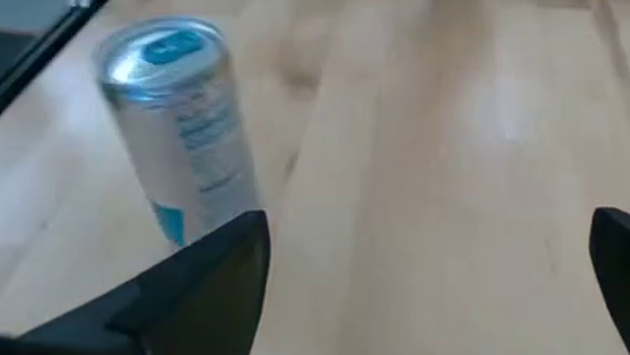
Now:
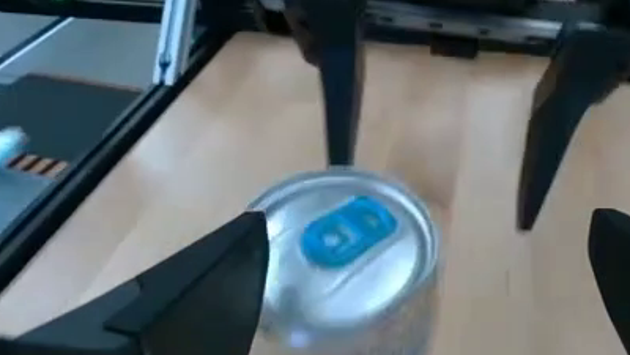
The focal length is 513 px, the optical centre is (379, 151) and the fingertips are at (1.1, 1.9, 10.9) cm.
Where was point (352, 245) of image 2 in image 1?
[172, 52]
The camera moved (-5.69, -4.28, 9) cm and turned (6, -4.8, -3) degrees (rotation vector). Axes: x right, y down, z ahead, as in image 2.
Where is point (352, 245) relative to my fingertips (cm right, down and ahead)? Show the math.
Same point in image 1: (172, 52)
Lens distortion: small
Corrected for the turn = (172, 52) rotated by (-6, 4.8, 3) degrees = (227, 100)
Parallax in y = 100 - 245 = -145 px
Pixels from centre = 100 - 151 = -51 px
Depth = (focal length * move down - pixels from centre * move ahead) / parallax = (513 * (-4.28) - (-51) * 9) / (-145) = (-2195.64 - (-459)) / (-145) = -1736.64 / (-145) = 12.0 cm
Right of the camera = (x - centre x) * depth / focal length = (352 - 379) * 12.0 / 513 = -0.6 cm
Down from the camera = (y - centre y) * depth / focal length = (245 - 151) * 12.0 / 513 = 2.2 cm
From the fingertips = (right, down, depth) - fingertips = (-0.6, 2.2, 12.0) - (1.1, 1.9, 10.9) = (-1.7, 0.3, 1.1) cm
Between the fingers? maybe
